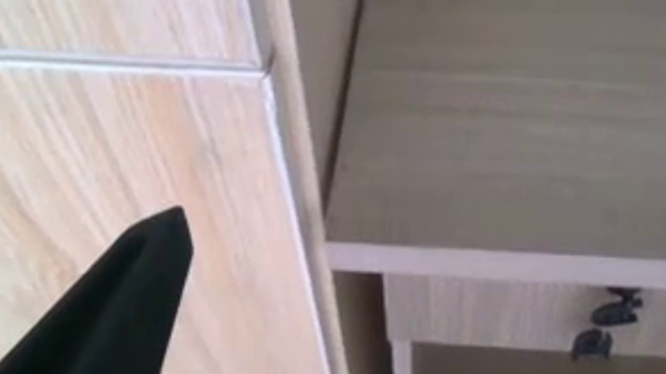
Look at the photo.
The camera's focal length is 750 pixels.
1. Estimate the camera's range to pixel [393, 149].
0.43 metres.
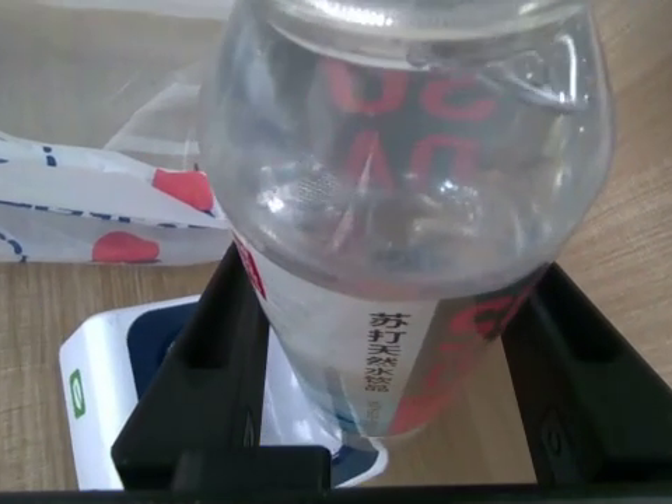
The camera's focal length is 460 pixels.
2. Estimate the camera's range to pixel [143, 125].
0.26 metres.
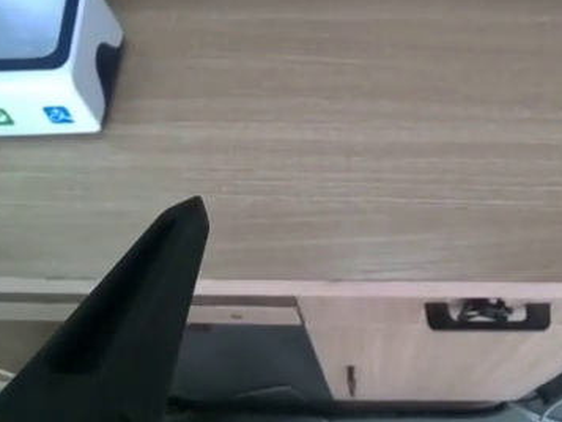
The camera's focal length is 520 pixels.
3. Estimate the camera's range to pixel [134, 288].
0.10 metres.
